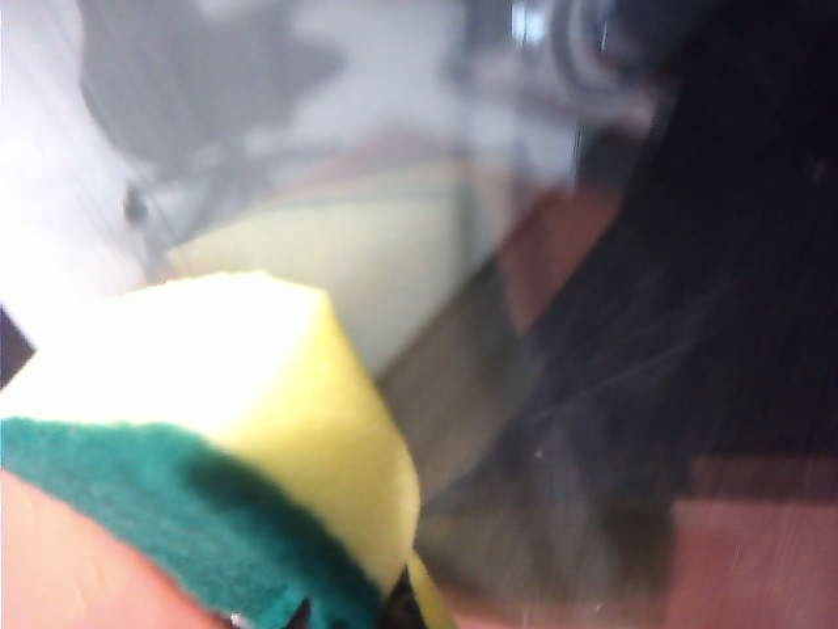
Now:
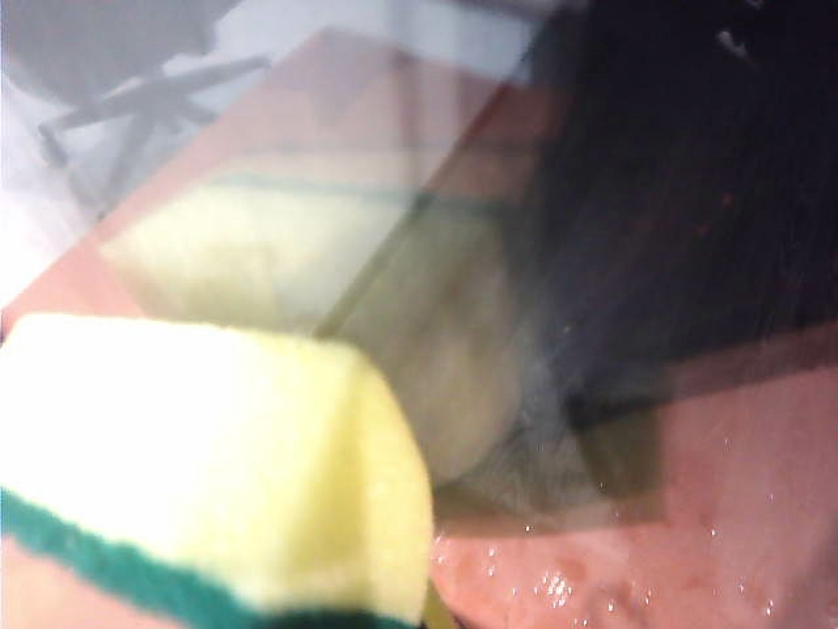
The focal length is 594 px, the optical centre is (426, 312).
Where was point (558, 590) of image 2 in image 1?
out of view
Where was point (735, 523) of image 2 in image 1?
out of view
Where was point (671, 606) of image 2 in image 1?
out of view
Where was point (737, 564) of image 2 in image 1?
out of view
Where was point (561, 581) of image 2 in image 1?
out of view
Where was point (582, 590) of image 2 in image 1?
out of view
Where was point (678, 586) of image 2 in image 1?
out of view
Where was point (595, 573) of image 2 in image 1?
out of view
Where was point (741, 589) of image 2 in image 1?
out of view
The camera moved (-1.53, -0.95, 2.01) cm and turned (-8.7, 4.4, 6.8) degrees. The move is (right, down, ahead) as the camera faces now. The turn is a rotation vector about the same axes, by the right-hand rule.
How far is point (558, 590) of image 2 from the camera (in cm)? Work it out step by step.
Match in image 1: out of view, so can't triangulate
Estimated depth: about 35.5 cm
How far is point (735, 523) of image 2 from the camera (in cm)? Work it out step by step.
Match in image 1: out of view, so can't triangulate
Estimated depth: about 37.2 cm
